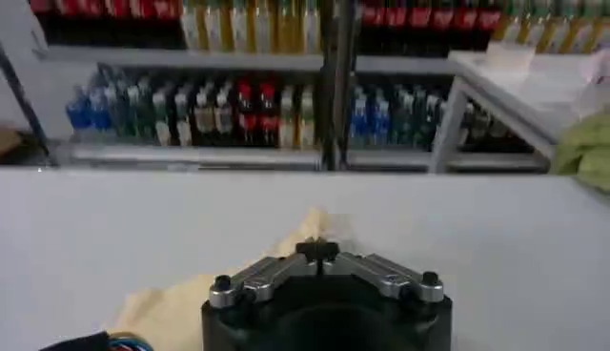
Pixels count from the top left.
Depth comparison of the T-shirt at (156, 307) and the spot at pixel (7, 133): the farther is the spot at pixel (7, 133).
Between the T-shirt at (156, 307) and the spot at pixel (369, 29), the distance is 0.980 m.
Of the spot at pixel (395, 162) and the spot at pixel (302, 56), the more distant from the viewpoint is the spot at pixel (395, 162).
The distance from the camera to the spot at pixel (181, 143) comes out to 1.126 m.
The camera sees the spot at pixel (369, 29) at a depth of 0.963 m.
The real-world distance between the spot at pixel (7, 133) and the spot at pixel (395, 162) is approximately 2.020 m.
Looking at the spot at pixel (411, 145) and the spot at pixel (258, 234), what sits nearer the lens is the spot at pixel (258, 234).
